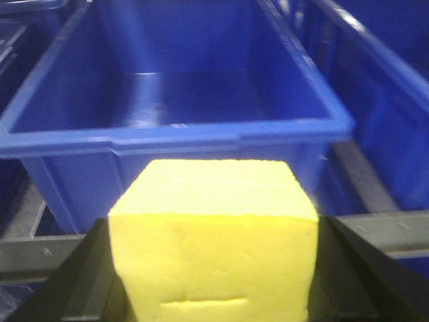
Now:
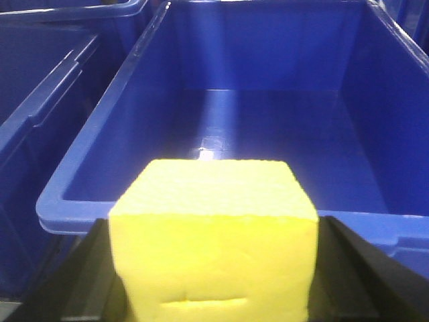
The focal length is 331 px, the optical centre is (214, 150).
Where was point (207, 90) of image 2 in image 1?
[135, 74]
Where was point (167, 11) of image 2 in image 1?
[91, 5]
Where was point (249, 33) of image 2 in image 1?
[166, 22]
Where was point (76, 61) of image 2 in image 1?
[10, 46]
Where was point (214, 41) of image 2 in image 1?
[136, 30]
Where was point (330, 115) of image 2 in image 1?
[240, 87]
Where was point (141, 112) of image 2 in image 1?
[71, 85]
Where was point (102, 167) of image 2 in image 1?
[40, 121]
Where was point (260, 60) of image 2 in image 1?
[179, 45]
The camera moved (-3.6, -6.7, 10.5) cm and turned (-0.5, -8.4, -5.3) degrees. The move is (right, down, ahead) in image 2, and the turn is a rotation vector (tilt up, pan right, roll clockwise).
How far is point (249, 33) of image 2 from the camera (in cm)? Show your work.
Match in image 1: (166, 22)
Lens distortion: small
Corrected for the turn = (166, 22) rotated by (0.5, 8.4, 5.3) degrees = (227, 18)
Parallax in x = 227 - 249 = -22 px
Pixels from centre = 227 - 214 = 13 px
Depth = (focal length * move right - pixels from centre * move ahead) / parallax = (331 * (-3.6) - 13 * 10.5) / (-22) = (-1191.6 - 136.5) / (-22) = -1328.1 / (-22) = 60.4 cm
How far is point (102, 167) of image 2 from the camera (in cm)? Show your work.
Match in image 1: (40, 121)
Lens distortion: small
Corrected for the turn = (40, 121) rotated by (0.5, 8.4, 5.3) degrees = (101, 107)
Parallax in y = 107 - 167 = -60 px
Pixels from centre = 107 - 150 = -43 px
Depth = (focal length * move down - pixels from centre * move ahead) / parallax = (331 * (-6.7) - (-43) * 10.5) / (-60) = (-2217.7 - (-451.5)) / (-60) = -1766.2 / (-60) = 29.4 cm
